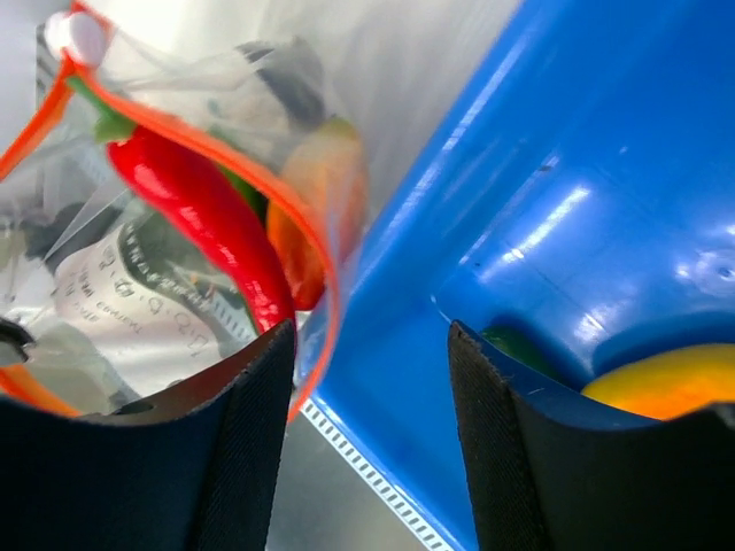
distance camera the red chili at column 208, row 224

16.8 cm

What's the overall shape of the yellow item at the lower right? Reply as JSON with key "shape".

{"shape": "elongated and rounded"}

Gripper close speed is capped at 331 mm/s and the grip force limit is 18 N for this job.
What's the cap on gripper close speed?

The gripper close speed is capped at 331 mm/s.

distance from fingertips to the blue tub at column 552, row 173?

19.5 cm

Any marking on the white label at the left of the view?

Yes, it has dark handwritten-looking characters on it.

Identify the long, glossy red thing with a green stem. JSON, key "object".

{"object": "chili pepper"}

